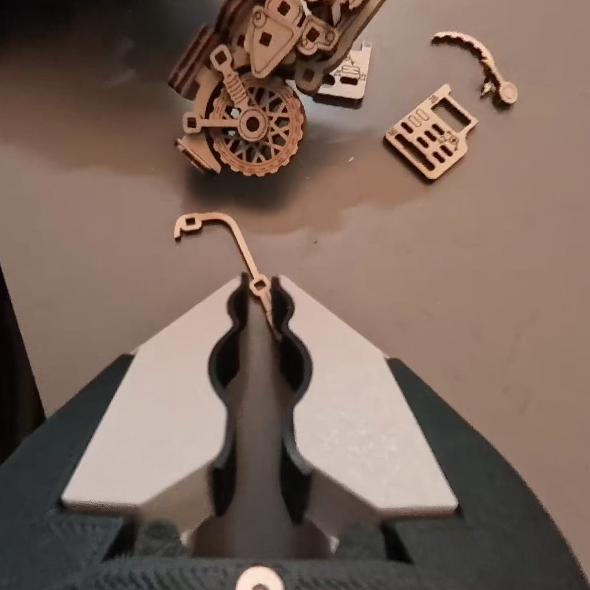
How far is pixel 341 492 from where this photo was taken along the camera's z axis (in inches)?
2.60

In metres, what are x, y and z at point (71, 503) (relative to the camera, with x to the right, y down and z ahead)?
(-0.036, 0.033, 0.059)

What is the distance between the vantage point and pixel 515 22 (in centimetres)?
19.6

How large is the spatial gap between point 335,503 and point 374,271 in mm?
107

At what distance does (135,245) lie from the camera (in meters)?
0.156

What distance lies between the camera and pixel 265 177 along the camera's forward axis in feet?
0.551

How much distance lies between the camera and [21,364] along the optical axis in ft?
0.502

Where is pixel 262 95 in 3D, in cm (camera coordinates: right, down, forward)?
(-1.2, -6.9, 14.3)

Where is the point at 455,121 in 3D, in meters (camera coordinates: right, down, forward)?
(0.067, -0.073, 0.182)

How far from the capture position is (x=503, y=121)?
183mm

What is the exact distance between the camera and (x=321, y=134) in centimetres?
17.5

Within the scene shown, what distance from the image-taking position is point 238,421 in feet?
0.470

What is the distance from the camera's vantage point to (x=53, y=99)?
16.9cm
